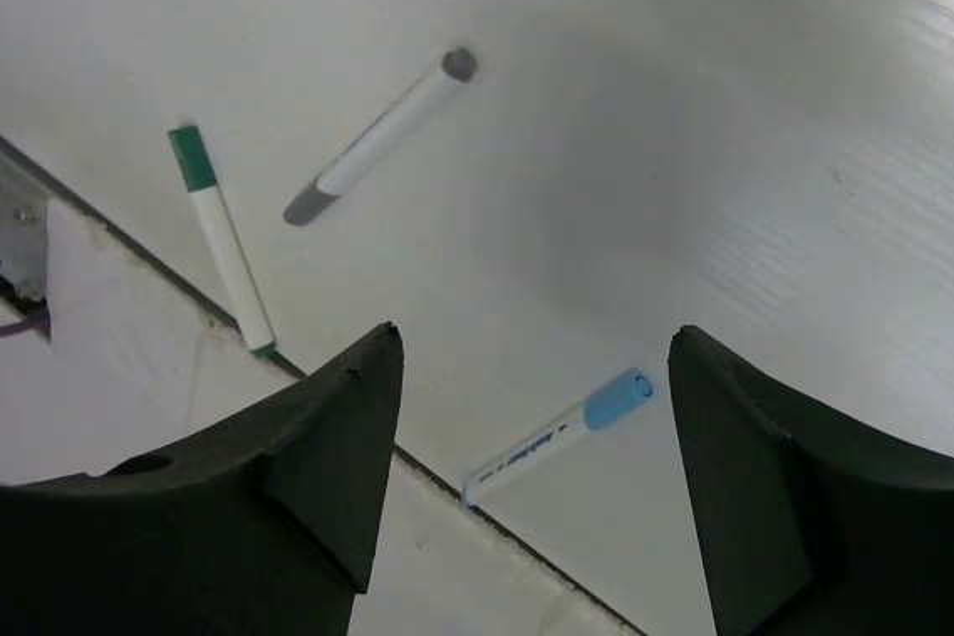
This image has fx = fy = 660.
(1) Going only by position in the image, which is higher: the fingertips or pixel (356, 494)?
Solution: the fingertips
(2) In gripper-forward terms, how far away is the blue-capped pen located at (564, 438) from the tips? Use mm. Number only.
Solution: 41
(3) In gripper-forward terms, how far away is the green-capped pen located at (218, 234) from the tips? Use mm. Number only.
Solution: 137
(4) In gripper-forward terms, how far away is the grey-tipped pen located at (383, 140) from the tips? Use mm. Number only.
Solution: 122
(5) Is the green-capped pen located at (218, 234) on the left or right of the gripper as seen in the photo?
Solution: left
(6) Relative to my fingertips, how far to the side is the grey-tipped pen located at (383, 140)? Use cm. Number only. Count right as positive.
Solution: -6.2
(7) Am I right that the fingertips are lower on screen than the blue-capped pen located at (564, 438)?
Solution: no
